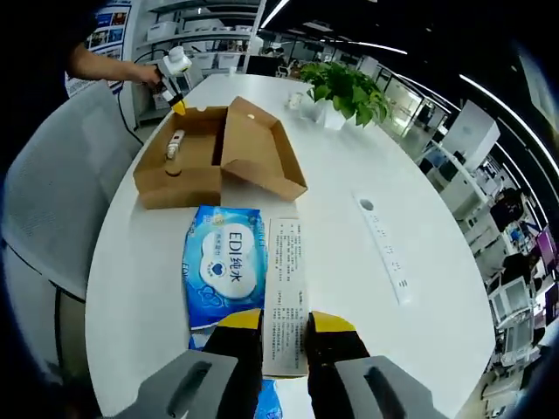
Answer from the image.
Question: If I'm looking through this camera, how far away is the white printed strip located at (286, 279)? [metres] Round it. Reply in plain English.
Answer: In camera coordinates, the white printed strip located at (286, 279) has a depth of 0.11 m.

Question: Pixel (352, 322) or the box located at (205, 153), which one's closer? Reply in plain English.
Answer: Comparing the box located at (205, 153) with pixel (352, 322), the nearer to the camera is pixel (352, 322).

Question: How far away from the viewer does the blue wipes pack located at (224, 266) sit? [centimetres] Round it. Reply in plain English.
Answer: The blue wipes pack located at (224, 266) has a depth from the camera of 22 cm.

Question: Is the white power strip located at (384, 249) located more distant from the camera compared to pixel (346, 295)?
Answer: yes

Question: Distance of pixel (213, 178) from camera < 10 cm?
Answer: no

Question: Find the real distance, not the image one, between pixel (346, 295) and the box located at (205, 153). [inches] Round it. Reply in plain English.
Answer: The distance separating pixel (346, 295) and the box located at (205, 153) is roughly 17 in.

